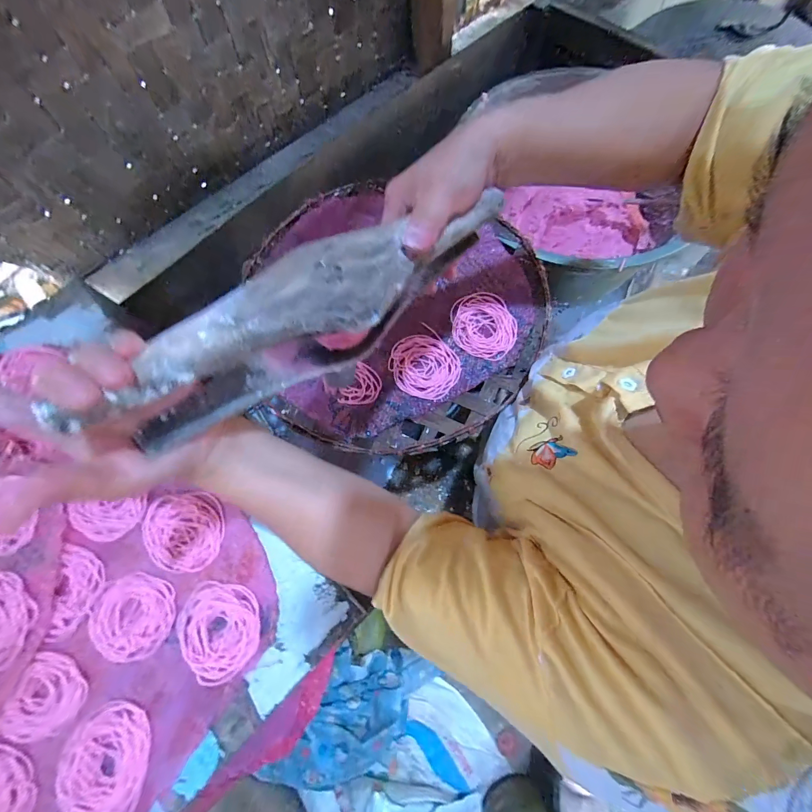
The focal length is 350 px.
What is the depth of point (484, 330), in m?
0.43
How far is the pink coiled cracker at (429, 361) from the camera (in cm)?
42.0
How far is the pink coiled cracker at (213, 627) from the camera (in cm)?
31.7
